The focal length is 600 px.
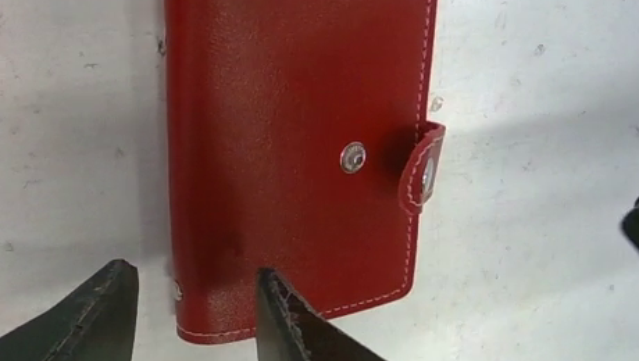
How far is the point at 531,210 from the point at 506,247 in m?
0.017

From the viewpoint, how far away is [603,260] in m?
0.285

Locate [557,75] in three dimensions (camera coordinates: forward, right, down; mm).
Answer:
(231, 83, -37)

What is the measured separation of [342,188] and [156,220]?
56 mm

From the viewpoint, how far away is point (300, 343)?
9.2 cm

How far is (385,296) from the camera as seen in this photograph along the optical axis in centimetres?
20.4

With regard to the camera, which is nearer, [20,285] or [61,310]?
[61,310]

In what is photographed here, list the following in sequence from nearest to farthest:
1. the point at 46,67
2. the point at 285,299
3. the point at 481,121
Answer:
the point at 285,299 → the point at 46,67 → the point at 481,121

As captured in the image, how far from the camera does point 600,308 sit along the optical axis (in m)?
0.297

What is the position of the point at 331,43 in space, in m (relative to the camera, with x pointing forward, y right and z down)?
(0.162, 0.002, -0.036)

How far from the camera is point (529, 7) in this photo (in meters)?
0.214

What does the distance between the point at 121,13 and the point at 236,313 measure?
3.61 inches

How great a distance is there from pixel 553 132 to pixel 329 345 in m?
0.175

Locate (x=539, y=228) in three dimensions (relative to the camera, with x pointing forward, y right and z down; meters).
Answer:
(0.257, 0.086, 0.020)

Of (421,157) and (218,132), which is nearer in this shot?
(218,132)

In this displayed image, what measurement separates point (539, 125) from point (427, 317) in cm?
8.3

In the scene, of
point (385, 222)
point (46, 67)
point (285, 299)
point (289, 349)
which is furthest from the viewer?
point (385, 222)

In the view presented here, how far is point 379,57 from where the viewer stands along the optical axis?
0.563 feet

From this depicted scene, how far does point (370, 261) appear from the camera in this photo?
0.194 metres

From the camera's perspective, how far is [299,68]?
6.31 inches

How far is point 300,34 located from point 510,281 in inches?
6.03

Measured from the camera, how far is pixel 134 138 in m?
0.161

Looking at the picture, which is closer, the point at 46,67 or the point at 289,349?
the point at 289,349
